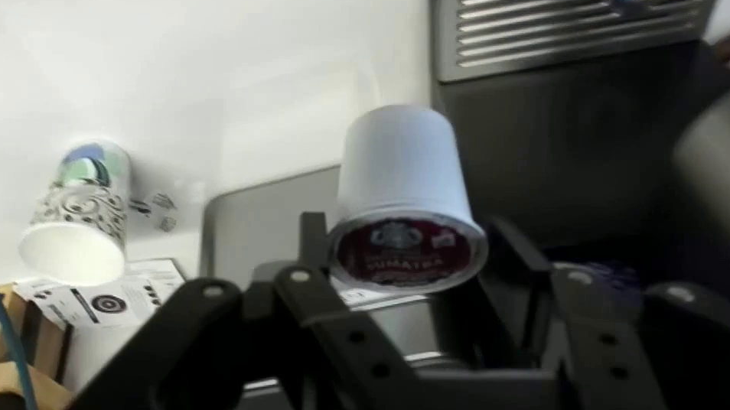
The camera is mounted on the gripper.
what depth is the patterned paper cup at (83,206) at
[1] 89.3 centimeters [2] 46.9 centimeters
2
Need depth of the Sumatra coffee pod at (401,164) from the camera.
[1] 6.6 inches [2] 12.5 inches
1
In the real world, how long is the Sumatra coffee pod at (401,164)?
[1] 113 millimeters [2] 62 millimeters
2
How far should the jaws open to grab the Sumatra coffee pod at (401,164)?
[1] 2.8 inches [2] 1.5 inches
2
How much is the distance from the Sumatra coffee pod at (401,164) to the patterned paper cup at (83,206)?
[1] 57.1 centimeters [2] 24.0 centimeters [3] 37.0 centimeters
3
